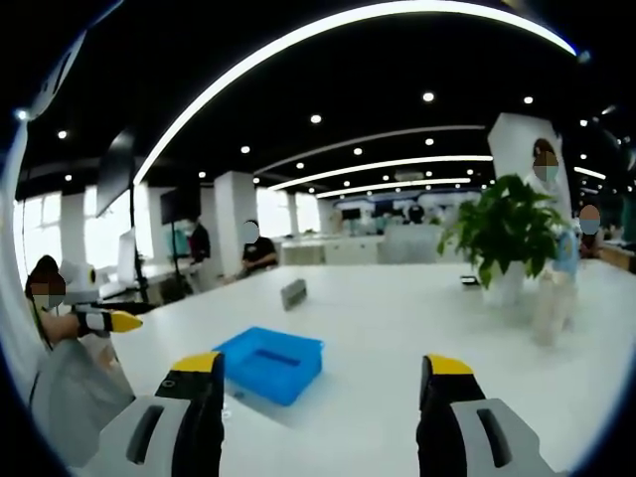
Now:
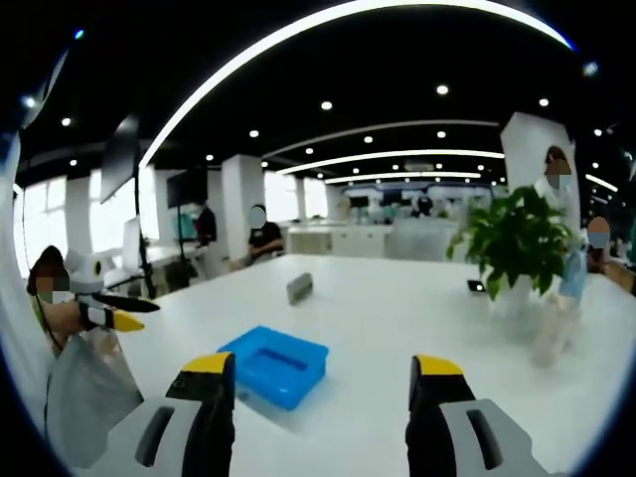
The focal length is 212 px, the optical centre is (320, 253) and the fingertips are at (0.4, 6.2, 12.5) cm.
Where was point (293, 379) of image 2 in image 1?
[289, 376]
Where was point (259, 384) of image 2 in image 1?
[255, 382]
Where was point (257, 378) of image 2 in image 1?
[253, 377]
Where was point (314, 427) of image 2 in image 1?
[312, 422]
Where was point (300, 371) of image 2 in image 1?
[295, 367]
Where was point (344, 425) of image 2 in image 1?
[344, 419]
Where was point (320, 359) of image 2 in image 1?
[316, 354]
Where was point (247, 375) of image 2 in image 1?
[243, 375]
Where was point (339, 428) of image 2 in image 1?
[339, 422]
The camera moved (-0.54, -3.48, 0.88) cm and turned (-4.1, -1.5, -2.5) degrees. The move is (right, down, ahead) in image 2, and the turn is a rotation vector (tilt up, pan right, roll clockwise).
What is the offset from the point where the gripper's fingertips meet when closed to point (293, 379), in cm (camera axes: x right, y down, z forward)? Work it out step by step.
Match in image 1: (289, 376)
Lens distortion: too large to triangulate
Depth by eye ≈ 31.7 cm
Right of the camera ≈ -4.7 cm
Down from the camera ≈ 21.5 cm
From the fingertips = (right, down, depth) − fingertips = (-4.7, 21.5, 31.7) − (0.4, 6.2, 12.5) = (-5.1, 15.3, 19.2) cm
Between the fingers? no
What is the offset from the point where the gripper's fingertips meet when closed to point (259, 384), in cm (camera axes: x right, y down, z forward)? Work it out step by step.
Match in image 1: (255, 382)
Lens distortion: too large to triangulate
Depth by eye ≈ 26.2 cm
Right of the camera ≈ -9.0 cm
Down from the camera ≈ 19.3 cm
From the fingertips = (right, down, depth) − fingertips = (-9.0, 19.3, 26.2) − (0.4, 6.2, 12.5) = (-9.4, 13.1, 13.7) cm
Between the fingers? no
